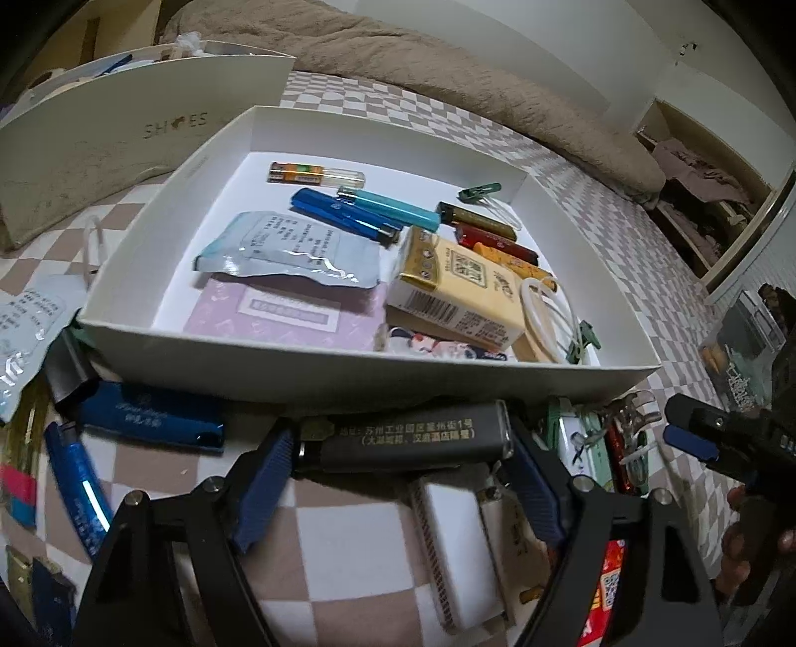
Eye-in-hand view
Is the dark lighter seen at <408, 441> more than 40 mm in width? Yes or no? No.
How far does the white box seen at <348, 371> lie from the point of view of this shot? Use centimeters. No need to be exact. 9 cm.
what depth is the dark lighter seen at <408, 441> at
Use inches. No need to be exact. 4 in.
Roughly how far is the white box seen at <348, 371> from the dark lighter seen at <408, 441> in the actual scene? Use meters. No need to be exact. 0.03 m.
